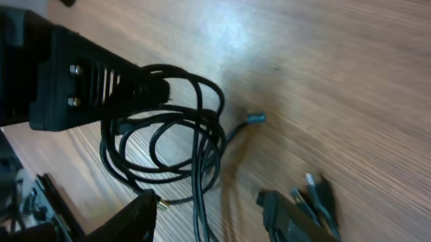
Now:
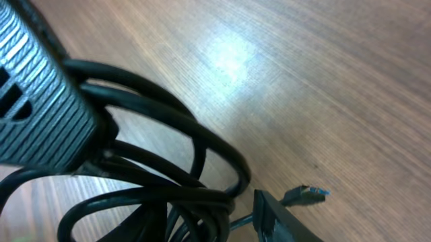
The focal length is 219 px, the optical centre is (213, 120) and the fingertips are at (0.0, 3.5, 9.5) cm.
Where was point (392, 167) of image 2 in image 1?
[330, 47]
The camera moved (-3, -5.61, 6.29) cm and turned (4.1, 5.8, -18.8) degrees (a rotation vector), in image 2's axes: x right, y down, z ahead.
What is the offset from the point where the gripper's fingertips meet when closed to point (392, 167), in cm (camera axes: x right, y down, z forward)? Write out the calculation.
In image 1: (330, 47)
Lens distortion: small
Without the rotation = (330, 47) rotated by (-4.1, -5.8, 18.8) degrees = (315, 102)
Disparity in x = 315 - 392 = -77 px
Pixels from centre = 315 - 213 = 102 px
Depth = (focal length * move right - pixels from centre * move ahead) / disparity = (219 * (-3) - 102 * 6.29) / (-77) = (-657 - 641.58) / (-77) = -1298.58 / (-77) = 16.9 cm
Right of the camera ~ 14.0 cm
Down from the camera ~ 3.7 cm
Offset = (right, down, depth) - fingertips = (14.0, 3.7, 16.9) - (0.0, 3.5, 9.5) = (14.0, 0.2, 7.4) cm
Between the fingers? no
